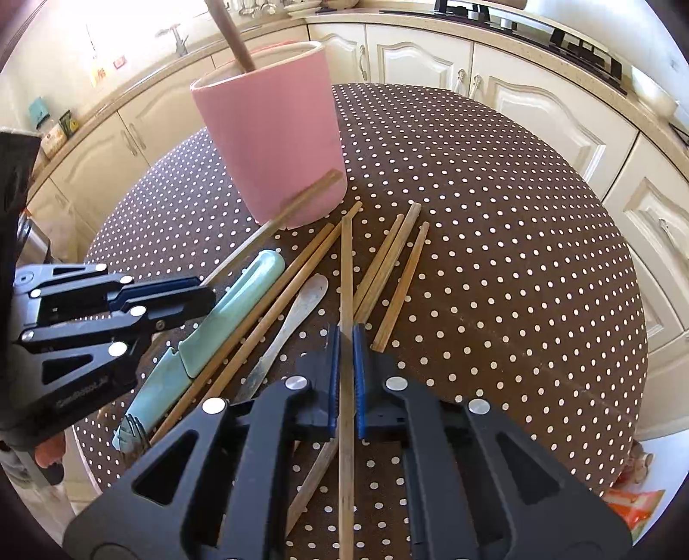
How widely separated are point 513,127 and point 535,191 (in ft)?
0.389

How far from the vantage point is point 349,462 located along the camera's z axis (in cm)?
9.6

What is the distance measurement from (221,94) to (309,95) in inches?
1.77

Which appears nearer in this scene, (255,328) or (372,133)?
(255,328)

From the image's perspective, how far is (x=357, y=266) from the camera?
0.518 feet

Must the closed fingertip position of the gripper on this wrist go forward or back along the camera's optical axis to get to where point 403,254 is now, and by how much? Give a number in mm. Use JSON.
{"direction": "forward", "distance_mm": 31}

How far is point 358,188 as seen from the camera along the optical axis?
19.4 centimetres

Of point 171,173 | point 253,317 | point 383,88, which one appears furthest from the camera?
point 383,88

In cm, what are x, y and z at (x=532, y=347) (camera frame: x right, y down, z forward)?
(10.4, 4.6, 11.7)

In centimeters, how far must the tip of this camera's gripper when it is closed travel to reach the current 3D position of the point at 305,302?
3.5

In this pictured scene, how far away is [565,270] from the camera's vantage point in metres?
0.138

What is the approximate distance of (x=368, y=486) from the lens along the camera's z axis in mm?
94

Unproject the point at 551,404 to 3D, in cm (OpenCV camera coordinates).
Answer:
(11.2, 7.5, 9.7)

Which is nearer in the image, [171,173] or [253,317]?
[253,317]

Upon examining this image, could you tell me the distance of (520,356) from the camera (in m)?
0.116

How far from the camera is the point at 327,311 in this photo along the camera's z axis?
14.4 centimetres

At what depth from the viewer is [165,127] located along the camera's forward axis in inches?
30.61

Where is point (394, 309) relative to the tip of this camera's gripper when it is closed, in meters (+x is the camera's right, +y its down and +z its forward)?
(0.024, -0.014, 0.009)

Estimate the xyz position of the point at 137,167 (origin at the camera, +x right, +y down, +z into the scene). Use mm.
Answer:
(-877, -413, 801)

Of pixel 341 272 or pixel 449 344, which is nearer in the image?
pixel 449 344

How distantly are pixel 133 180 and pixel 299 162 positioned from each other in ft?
3.805

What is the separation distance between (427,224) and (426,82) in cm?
67.0

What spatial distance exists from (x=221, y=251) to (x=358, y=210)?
0.102m

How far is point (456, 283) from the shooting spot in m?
0.145

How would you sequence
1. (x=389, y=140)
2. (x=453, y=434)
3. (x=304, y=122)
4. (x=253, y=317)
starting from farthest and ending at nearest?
(x=389, y=140)
(x=253, y=317)
(x=304, y=122)
(x=453, y=434)

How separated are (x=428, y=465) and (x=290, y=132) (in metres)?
0.148

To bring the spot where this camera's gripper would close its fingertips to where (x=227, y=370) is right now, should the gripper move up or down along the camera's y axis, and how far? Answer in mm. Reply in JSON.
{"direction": "down", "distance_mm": 20}
